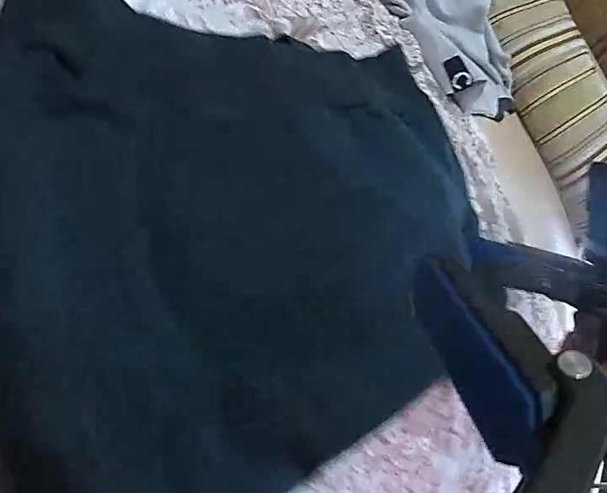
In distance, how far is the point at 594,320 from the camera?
0.29 meters

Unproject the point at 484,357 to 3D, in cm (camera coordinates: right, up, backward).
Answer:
(3.3, -2.1, -8.8)

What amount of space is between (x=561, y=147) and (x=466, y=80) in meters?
0.39

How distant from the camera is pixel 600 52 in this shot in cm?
116.9

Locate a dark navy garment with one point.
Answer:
(190, 222)

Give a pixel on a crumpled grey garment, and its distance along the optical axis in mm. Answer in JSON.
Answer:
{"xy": [450, 21], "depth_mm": 691}

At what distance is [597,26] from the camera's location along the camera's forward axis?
1154mm

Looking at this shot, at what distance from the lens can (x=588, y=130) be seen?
876 mm

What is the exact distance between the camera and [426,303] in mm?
115

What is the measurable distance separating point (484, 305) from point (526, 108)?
908 millimetres

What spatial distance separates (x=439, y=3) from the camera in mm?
678

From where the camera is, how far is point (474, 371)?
9.2cm

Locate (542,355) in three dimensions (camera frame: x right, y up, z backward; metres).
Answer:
(0.042, -0.021, -0.082)

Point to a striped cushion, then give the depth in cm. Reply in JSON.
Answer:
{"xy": [558, 88], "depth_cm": 87.4}

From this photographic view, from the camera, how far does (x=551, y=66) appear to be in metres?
0.88

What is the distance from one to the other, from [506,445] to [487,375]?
14mm

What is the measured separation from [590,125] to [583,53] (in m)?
0.17
